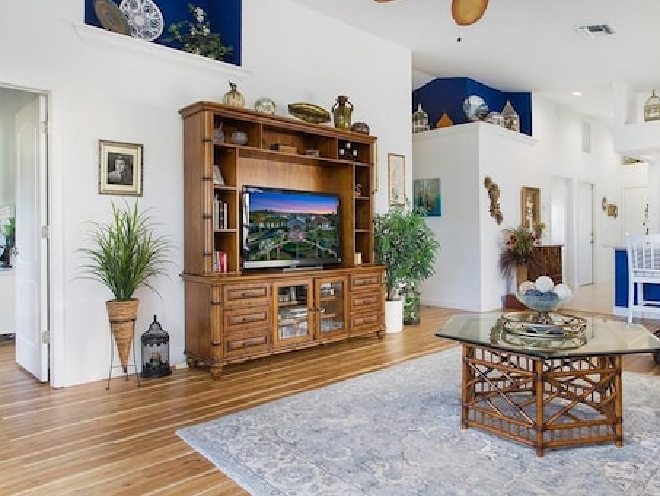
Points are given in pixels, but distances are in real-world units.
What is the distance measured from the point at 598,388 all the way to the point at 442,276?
4623 millimetres

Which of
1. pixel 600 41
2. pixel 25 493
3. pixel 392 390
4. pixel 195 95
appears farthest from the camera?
pixel 600 41

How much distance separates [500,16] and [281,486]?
15.4 feet

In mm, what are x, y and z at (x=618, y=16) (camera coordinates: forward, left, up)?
(4701, -2853, 2282)

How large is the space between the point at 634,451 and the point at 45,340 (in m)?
3.76

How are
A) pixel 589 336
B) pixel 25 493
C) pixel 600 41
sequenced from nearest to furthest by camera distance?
pixel 25 493, pixel 589 336, pixel 600 41

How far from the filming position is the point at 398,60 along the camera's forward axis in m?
5.76

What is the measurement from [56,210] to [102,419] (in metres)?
1.51

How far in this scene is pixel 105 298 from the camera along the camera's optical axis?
12.2ft

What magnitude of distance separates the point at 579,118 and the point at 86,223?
8440mm

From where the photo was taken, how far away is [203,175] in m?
3.73

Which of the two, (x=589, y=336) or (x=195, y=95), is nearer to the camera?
(x=589, y=336)

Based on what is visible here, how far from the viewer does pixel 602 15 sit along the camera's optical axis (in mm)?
4692

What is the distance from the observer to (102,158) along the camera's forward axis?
12.0ft

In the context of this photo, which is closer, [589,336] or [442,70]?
[589,336]

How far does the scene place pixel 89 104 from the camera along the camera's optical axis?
142 inches

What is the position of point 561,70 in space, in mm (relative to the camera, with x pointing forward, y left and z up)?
(6353, -3081, 2352)

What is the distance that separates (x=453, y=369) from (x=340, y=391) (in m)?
1.02

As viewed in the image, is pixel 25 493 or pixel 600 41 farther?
pixel 600 41

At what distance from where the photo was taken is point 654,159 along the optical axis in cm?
889

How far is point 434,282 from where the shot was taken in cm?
710

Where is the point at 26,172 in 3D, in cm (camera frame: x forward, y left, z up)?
(398, 241, 60)

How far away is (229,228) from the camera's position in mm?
3933
